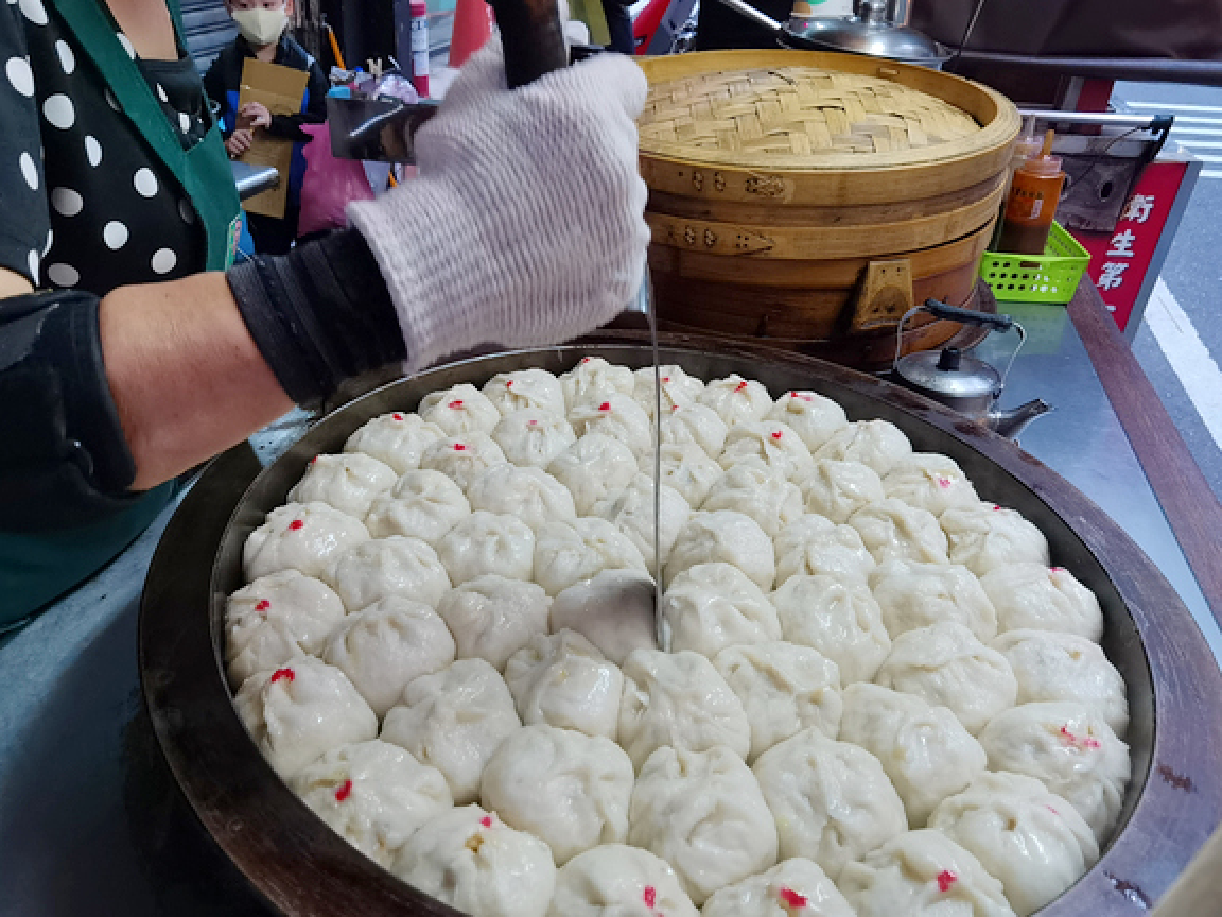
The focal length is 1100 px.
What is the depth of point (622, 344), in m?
1.04
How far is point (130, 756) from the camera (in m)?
0.73
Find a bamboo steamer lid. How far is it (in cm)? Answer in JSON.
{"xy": [817, 130], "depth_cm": 102.4}
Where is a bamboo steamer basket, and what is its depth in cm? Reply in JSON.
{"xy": [817, 194], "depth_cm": 96.9}
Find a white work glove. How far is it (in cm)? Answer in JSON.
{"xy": [514, 209], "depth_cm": 59.8}
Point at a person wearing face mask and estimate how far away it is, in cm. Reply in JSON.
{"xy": [272, 47], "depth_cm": 204.6}
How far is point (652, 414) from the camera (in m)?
0.99
